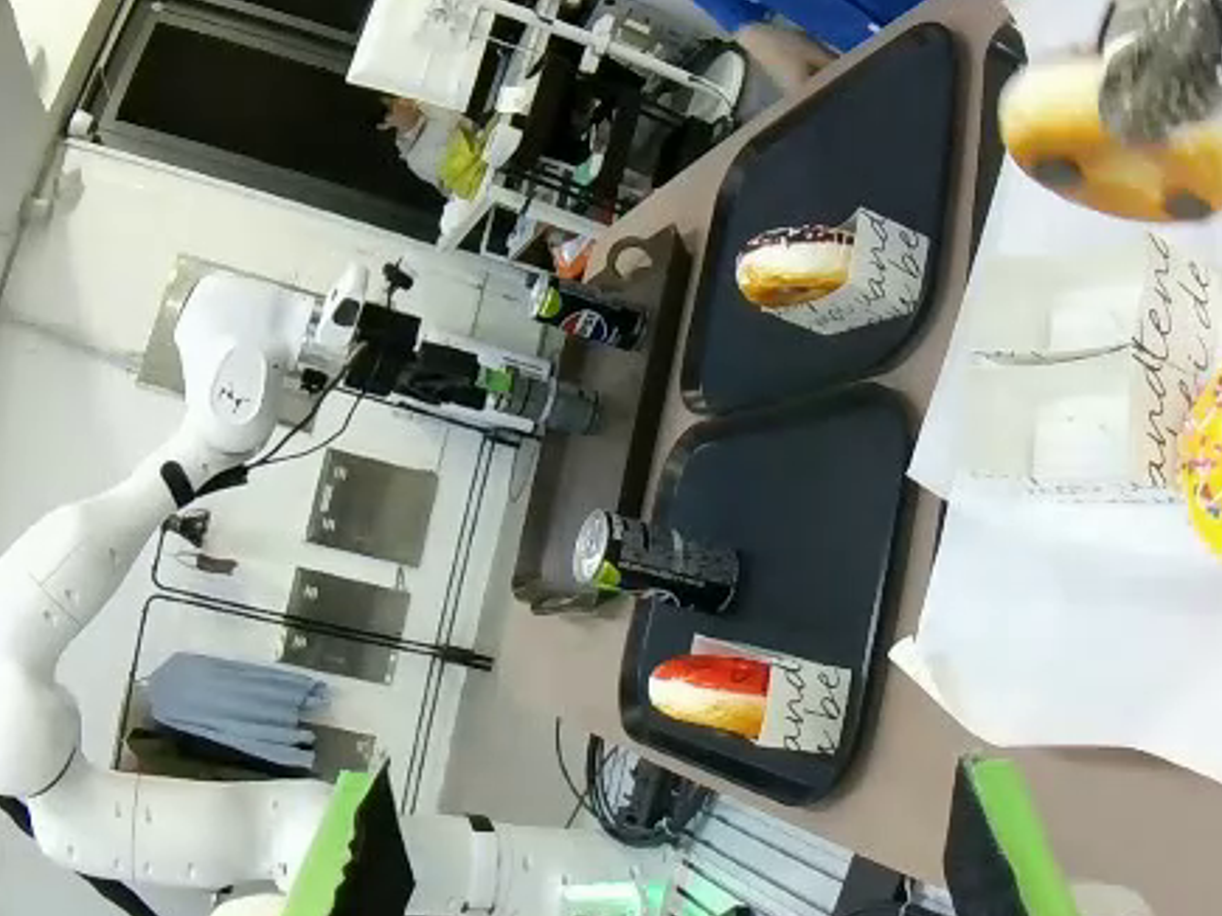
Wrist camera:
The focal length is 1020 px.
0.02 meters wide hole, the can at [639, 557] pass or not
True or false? false
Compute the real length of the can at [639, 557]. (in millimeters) ~119 millimeters
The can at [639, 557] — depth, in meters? ~0.691 meters
